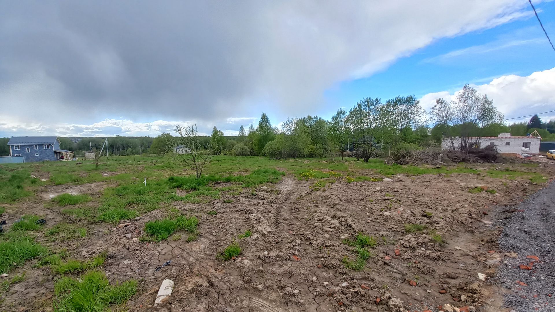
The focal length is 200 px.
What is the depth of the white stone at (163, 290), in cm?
302.3
